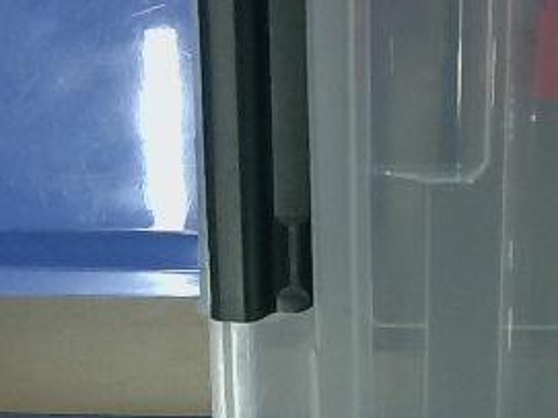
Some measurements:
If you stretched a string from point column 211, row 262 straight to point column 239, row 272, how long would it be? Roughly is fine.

1 cm

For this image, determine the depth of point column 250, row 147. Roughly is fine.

28 cm

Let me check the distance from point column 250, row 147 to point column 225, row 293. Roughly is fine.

4 cm

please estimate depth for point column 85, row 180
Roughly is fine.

47 cm

